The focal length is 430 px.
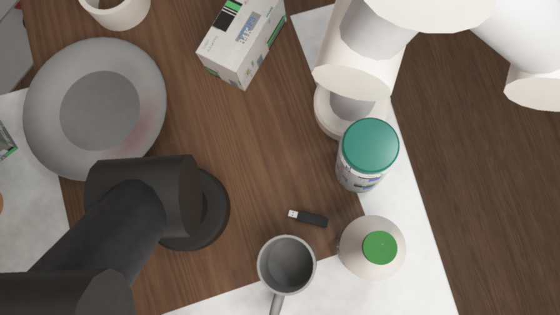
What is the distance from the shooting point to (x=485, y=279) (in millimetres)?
1367

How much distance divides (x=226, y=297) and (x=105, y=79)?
36.1cm

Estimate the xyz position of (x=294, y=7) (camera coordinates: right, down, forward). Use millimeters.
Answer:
(52, -560, 1619)

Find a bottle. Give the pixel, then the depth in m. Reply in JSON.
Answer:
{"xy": [372, 247], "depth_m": 0.384}

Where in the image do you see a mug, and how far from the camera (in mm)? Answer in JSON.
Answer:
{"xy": [285, 267], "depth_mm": 565}

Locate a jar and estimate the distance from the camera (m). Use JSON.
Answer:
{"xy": [366, 154], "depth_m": 0.435}

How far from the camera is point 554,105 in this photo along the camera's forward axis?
0.435 meters

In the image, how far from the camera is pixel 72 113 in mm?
638

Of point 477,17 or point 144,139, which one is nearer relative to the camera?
point 477,17

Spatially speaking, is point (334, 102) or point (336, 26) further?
point (334, 102)

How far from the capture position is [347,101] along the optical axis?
49.3 centimetres

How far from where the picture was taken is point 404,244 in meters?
0.431

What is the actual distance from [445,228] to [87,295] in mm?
1344

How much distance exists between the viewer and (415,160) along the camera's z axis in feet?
4.799

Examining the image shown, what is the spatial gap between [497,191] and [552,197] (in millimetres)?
169

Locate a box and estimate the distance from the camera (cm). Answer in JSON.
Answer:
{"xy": [241, 39], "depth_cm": 56.3}

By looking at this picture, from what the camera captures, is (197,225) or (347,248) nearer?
(347,248)

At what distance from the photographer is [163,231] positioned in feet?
1.325

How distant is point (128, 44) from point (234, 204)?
28.2cm

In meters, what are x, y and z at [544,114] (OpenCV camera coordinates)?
(0.882, -0.143, 1.453)

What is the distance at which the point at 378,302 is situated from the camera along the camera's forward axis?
551mm
